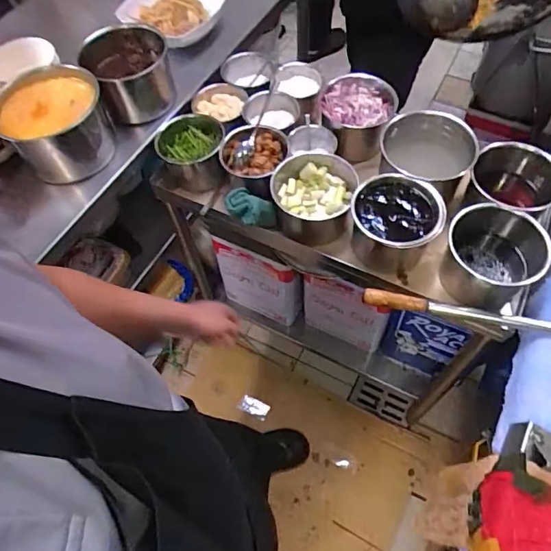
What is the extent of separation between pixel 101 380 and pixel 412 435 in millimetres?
1303

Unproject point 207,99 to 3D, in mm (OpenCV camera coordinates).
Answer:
(-148, -387, 1007)

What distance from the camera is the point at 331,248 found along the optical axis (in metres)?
0.892

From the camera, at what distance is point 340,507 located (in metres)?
1.305

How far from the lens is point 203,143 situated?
956mm

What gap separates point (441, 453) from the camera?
52.86 inches

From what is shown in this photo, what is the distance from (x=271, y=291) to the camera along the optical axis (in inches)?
47.92

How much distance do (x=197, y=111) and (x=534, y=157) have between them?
0.668m

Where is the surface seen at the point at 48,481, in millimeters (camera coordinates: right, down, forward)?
(-112, 101, 226)

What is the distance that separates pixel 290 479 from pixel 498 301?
837mm

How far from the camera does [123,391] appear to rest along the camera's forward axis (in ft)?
0.919

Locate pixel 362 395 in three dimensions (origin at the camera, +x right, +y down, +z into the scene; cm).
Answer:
(27.7, 38.2, 146.9)

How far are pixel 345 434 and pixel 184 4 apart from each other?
1241 millimetres

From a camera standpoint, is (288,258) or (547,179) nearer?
(547,179)

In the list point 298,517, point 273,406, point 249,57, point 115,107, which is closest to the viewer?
point 115,107

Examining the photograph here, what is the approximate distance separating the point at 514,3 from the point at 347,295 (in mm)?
772

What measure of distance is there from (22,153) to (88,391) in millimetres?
747

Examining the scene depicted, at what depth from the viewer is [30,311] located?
10.08 inches

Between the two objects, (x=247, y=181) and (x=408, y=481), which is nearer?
(x=247, y=181)

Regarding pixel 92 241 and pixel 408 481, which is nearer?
pixel 92 241

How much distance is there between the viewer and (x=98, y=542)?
0.781 ft

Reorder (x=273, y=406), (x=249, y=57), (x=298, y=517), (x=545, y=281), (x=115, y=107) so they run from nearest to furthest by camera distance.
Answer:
(x=545, y=281)
(x=115, y=107)
(x=249, y=57)
(x=298, y=517)
(x=273, y=406)

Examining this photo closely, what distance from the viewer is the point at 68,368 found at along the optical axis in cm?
25.1
